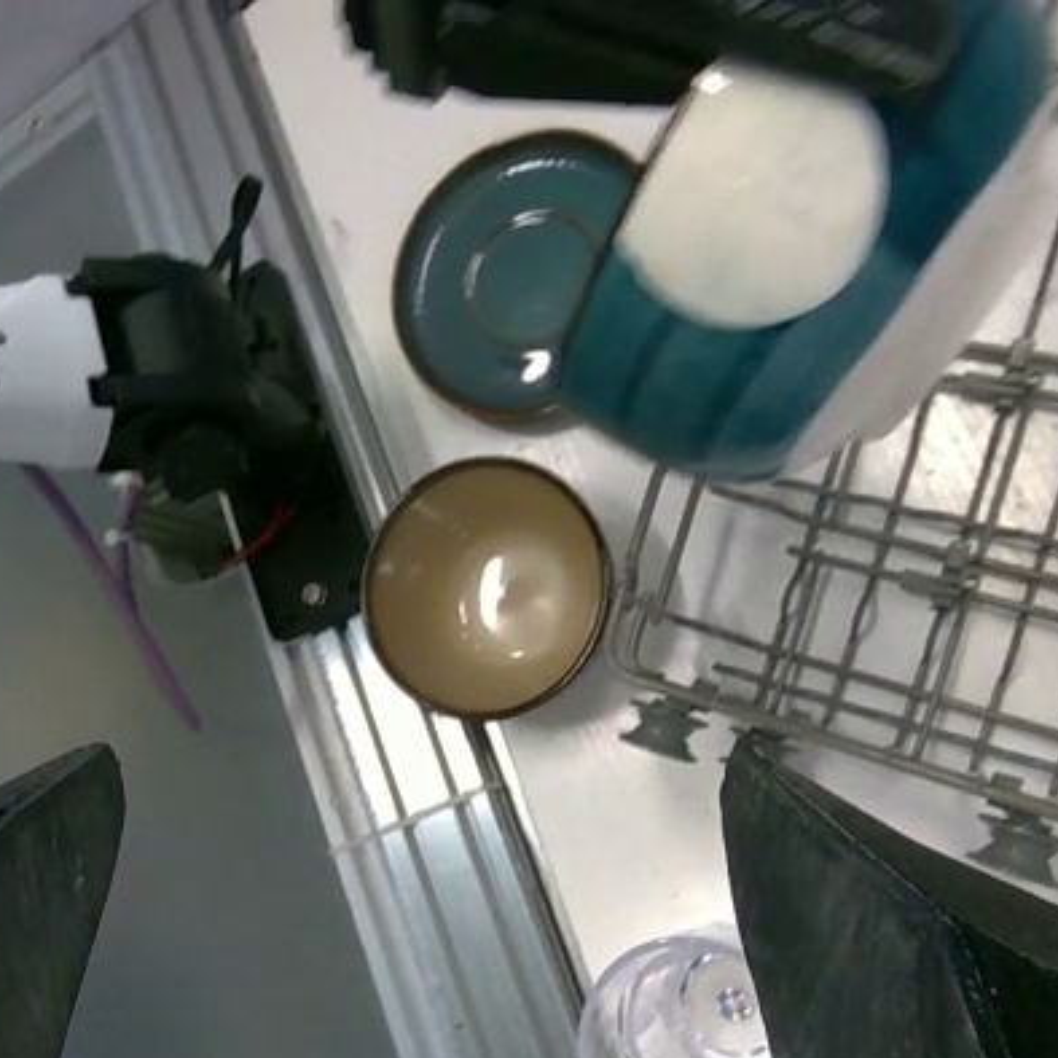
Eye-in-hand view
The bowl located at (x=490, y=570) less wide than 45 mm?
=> No.
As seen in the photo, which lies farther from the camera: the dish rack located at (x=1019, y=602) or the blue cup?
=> dish rack
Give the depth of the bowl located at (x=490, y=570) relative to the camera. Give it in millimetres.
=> 486
